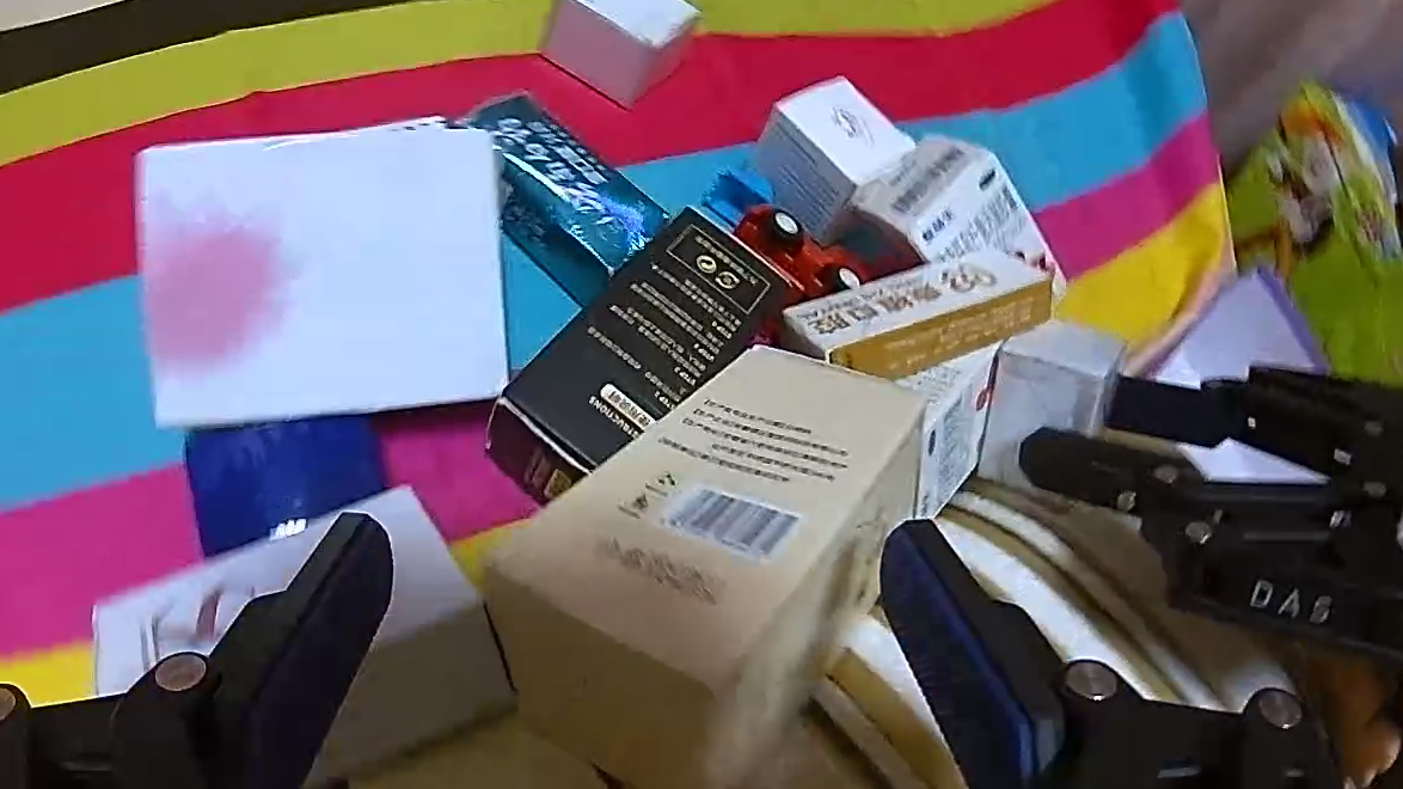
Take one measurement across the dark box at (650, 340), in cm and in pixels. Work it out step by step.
True size ≈ 8.8 cm
Opposite edges: (514, 477), (745, 246)
Size in the image = √((745 − 514)² + (477 − 246)²) = 327 px
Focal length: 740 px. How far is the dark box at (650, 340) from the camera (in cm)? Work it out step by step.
Distance from the camera = focal length × true size ÷ size in the image = 740 × 8.8 ÷ 327 = 19.9 cm
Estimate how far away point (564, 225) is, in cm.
20.6
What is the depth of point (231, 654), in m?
0.070
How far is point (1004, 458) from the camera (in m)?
0.193
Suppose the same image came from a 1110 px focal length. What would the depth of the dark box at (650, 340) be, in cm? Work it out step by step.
Distance from the camera = focal length × true size ÷ size in the image = 1110 × 8.8 ÷ 327 = 29.9 cm
